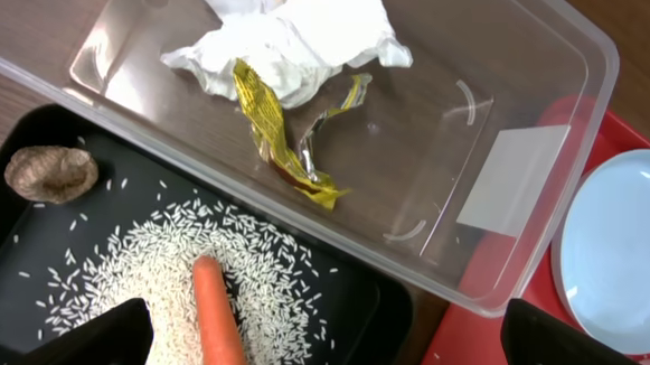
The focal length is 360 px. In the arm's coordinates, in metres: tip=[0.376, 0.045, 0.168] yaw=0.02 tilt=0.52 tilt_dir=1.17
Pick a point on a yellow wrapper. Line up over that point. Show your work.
Yellow wrapper: at (279, 132)
Spot straight below the gripper: (272, 237)
Error right in the image: about -0.001 m
Error up in the image: about 0.070 m
Image right, in the arm's axes = (cos(yaw), sin(yaw)) = (cos(0.02), sin(0.02)) = (1.000, 0.020)
Image up, in the arm's axes = (-sin(yaw), cos(yaw)) = (-0.020, 1.000)
Move = error right * image right + error up * image up = -0.001 * (1.000, 0.020) + 0.070 * (-0.020, 1.000) = (-0.002, 0.070) m
New position = tip + move = (0.376, 0.045) + (-0.002, 0.070) = (0.374, 0.115) m
Length of the move = sqrt((-0.002)^2 + 0.070^2) = 0.070 m
Already lined up (within 0.02 m)? 0.070 >= 0.02, so no
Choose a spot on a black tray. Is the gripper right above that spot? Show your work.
Black tray: at (371, 319)
Spot straight below the gripper: (272, 237)
Error right in the image: about 0.079 m
Error up in the image: about -0.067 m
Image right, in the arm's axes = (cos(yaw), sin(yaw)) = (cos(0.02), sin(0.02)) = (1.000, 0.020)
Image up, in the arm's axes = (-sin(yaw), cos(yaw)) = (-0.020, 1.000)
Move = error right * image right + error up * image up = 0.079 * (1.000, 0.020) + (-0.067) * (-0.020, 1.000) = (0.080, -0.065) m
New position = tip + move = (0.376, 0.045) + (0.080, -0.065) = (0.456, -0.020) m
Length of the move = sqrt(0.080^2 + (-0.065)^2) = 0.103 m
Lined up (within 0.02 m)? 0.103 >= 0.02, so no
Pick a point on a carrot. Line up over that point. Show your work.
Carrot: at (222, 334)
Spot straight below the gripper: (272, 237)
Error right in the image: about -0.034 m
Error up in the image: about -0.060 m
Image right, in the arm's axes = (cos(yaw), sin(yaw)) = (cos(0.02), sin(0.02)) = (1.000, 0.020)
Image up, in the arm's axes = (-sin(yaw), cos(yaw)) = (-0.020, 1.000)
Move = error right * image right + error up * image up = -0.034 * (1.000, 0.020) + (-0.060) * (-0.020, 1.000) = (-0.033, -0.061) m
New position = tip + move = (0.376, 0.045) + (-0.033, -0.061) = (0.343, -0.016) m
Length of the move = sqrt((-0.033)^2 + (-0.061)^2) = 0.069 m
Already lined up (within 0.02 m)? 0.069 >= 0.02, so no
